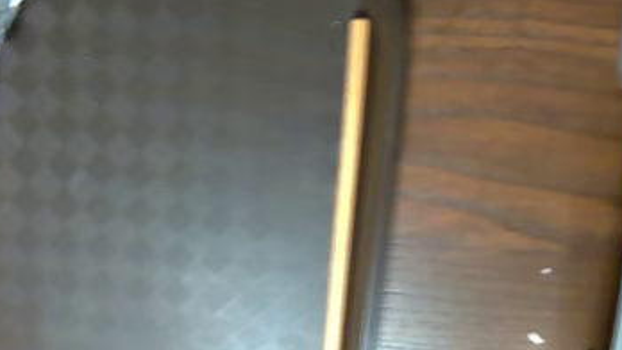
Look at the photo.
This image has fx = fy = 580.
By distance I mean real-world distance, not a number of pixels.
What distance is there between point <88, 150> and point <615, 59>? That's roughly 0.217 m.
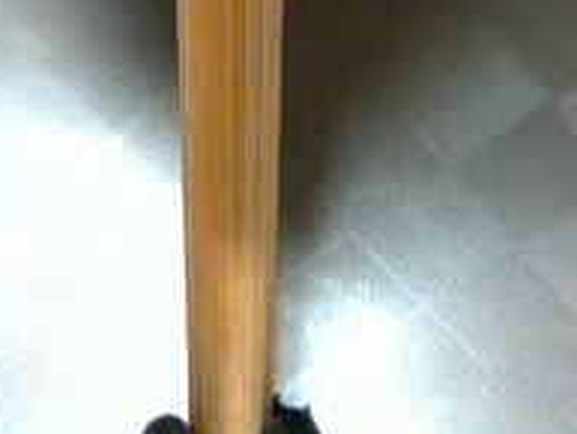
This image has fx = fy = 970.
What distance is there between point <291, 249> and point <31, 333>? That's roughly 0.034 m.
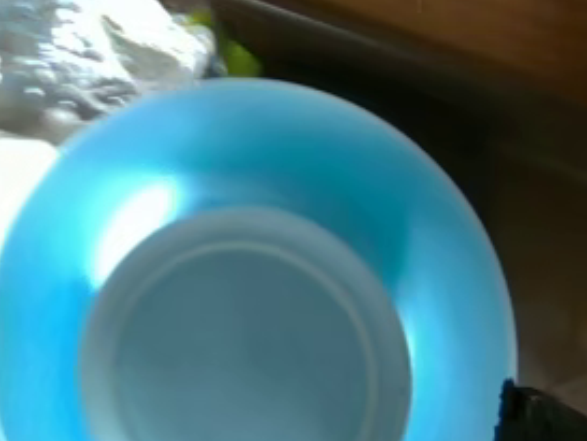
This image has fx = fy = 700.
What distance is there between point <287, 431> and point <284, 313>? That's roughly 0.019 m.
